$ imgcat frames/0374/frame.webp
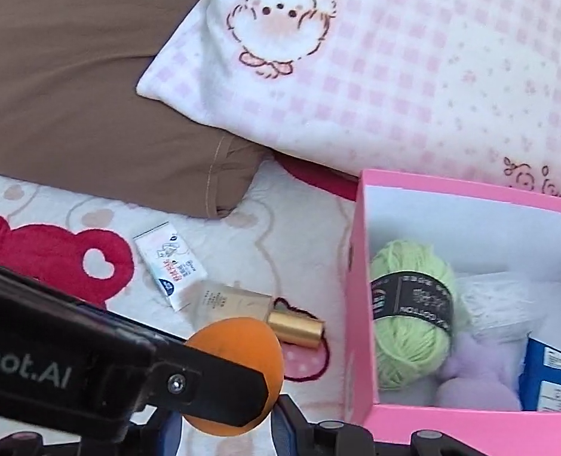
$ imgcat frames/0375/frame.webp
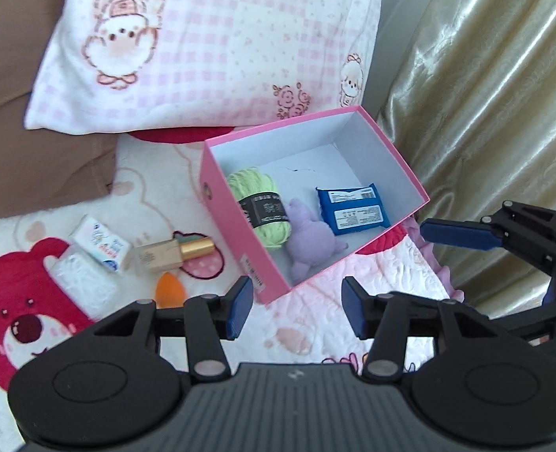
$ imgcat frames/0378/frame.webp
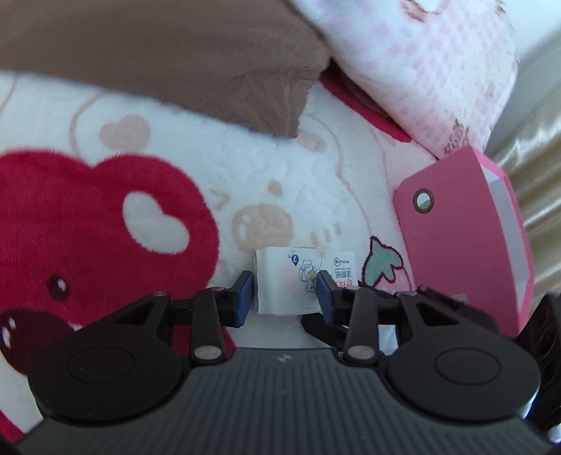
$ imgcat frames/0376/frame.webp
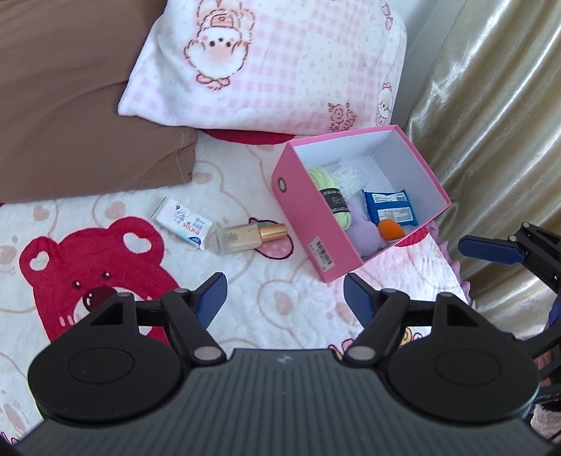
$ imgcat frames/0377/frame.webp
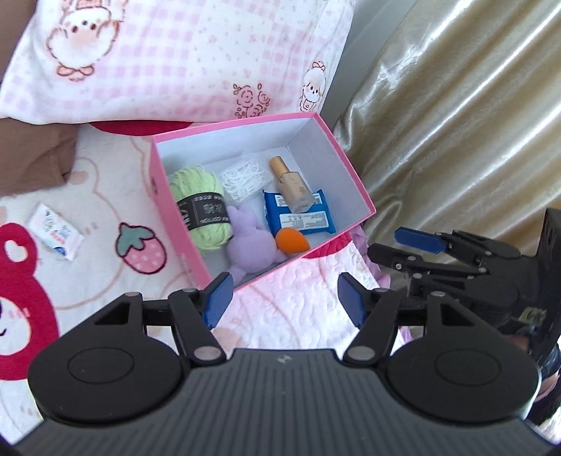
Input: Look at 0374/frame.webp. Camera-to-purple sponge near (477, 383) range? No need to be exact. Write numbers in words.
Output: twenty-nine centimetres
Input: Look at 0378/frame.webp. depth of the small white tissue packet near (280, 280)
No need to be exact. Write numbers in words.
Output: fourteen centimetres
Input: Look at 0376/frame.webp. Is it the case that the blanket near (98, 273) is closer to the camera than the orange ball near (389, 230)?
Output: yes
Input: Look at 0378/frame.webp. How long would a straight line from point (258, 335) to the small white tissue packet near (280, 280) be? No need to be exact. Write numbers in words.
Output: four centimetres
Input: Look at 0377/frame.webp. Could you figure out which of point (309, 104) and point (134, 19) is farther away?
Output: point (309, 104)
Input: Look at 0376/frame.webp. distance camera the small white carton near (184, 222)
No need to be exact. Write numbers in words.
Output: thirty-five centimetres
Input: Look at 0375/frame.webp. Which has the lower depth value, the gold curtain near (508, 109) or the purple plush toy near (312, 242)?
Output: the purple plush toy
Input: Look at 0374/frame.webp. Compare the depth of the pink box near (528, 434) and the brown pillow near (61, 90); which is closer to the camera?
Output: the pink box
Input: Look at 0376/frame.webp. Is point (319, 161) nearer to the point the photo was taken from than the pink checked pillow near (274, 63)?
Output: no
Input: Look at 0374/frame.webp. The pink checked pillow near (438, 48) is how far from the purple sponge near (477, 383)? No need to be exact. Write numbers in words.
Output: thirty-three centimetres
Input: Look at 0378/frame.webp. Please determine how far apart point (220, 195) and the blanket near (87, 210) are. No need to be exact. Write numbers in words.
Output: eight centimetres
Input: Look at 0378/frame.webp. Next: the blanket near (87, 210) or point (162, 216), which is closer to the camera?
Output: the blanket near (87, 210)
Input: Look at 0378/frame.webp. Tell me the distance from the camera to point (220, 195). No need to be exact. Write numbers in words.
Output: sixteen centimetres
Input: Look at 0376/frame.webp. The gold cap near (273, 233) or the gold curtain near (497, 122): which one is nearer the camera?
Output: the gold cap
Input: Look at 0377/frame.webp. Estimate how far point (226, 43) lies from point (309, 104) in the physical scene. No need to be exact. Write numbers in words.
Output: twenty-four centimetres
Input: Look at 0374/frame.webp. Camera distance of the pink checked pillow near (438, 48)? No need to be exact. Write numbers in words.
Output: forty-two centimetres
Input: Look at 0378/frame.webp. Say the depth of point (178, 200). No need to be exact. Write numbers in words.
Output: fifteen centimetres
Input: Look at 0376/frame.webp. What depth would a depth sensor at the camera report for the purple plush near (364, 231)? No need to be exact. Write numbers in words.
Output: forty-three centimetres
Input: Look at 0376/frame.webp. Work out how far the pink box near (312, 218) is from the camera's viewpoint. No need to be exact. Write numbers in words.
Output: thirty-seven centimetres
